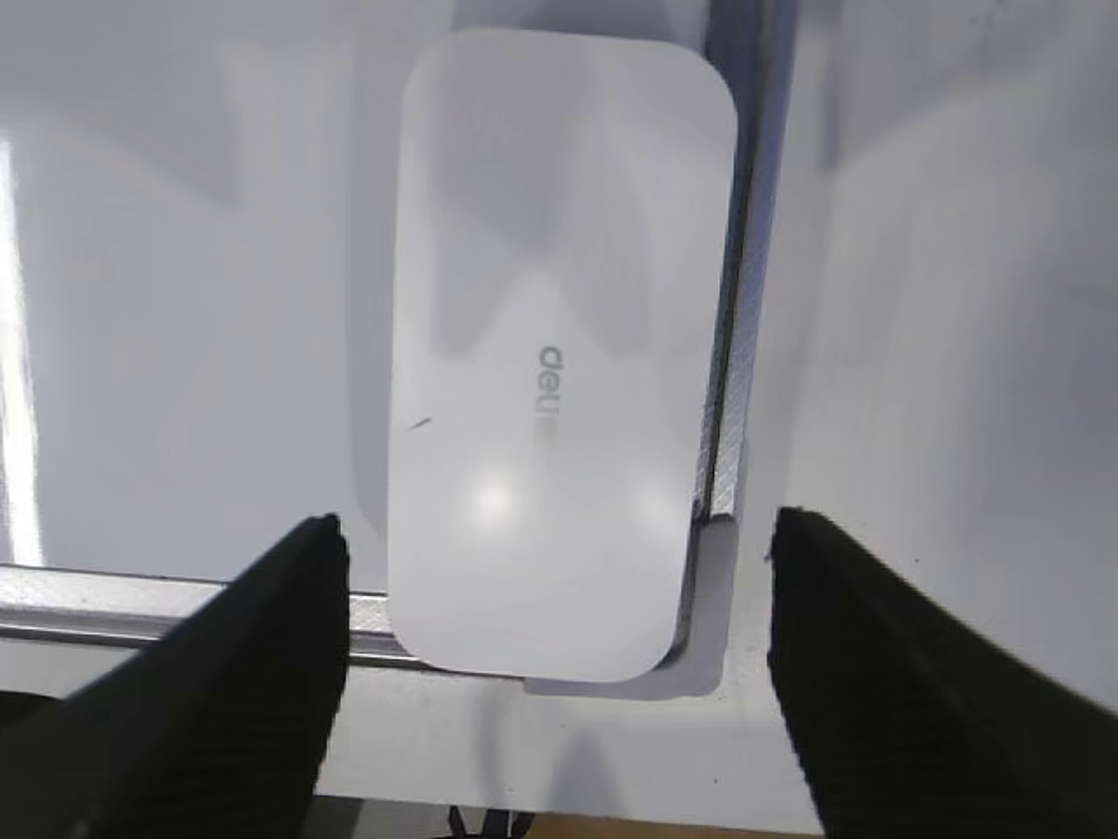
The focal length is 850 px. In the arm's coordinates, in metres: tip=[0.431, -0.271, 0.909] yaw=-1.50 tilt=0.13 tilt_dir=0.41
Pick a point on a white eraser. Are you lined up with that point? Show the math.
White eraser: at (554, 348)
Where the gripper would land: (560, 447)
Offset right in the image ≈ -0.002 m
Offset up in the image ≈ 0.020 m
Image right, in the arm's axes = (cos(yaw), sin(yaw)) = (cos(-1.50), sin(-1.50)) = (0.071, -0.997)
Image up, in the arm's axes = (-sin(yaw), cos(yaw)) = (0.997, 0.071)
Move = offset right × image right + offset up × image up = -0.002 × (0.071, -0.997) + 0.020 × (0.997, 0.071) = (0.020, 0.003) m
Target = tip + move = (0.431, -0.271) + (0.020, 0.003) = (0.451, -0.268) m
Length of the move = √(0.020² + 0.003²) = 0.02022 m
Lined up (within 0.02 m)? 0.02022 ≥ 0.02, so no
